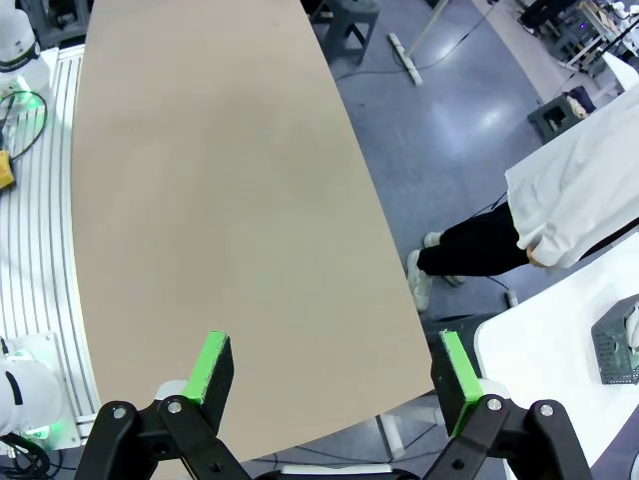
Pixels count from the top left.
Q1. What distance separates the spot at (388, 91) from the spot at (394, 144), in centimeters?
A1. 42.2

Q2. What distance separates the spot at (358, 359) from the spot at (617, 390), in centimeters?
A2. 96.5

Q3. What distance separates the spot at (252, 55) from the spot at (248, 95), in centimeters?
A3. 13.3

Q4. The spot at (577, 69) is further than the spot at (617, 390) by how much, in centimeters?
A4. 255.3

Q5. Of the spot at (388, 91) and the spot at (358, 359), which is a longer way from the camera?
A5. spot at (388, 91)

